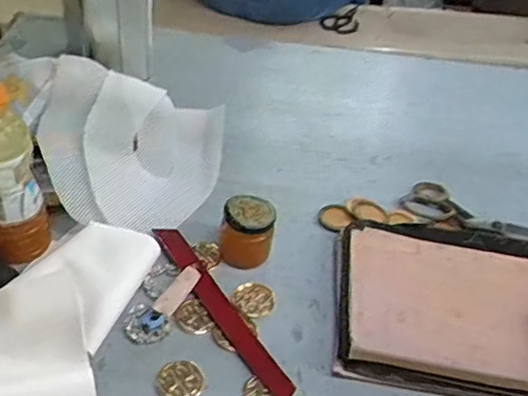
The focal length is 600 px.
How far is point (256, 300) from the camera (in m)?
0.661
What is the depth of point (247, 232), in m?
0.661
